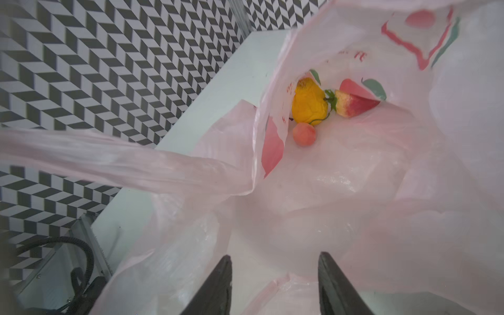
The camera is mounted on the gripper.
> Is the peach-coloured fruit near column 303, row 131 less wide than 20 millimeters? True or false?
False
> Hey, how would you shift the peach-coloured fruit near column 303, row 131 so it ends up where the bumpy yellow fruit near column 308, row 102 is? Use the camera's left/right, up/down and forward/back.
8 millimeters right / 44 millimeters up / 1 millimeter back
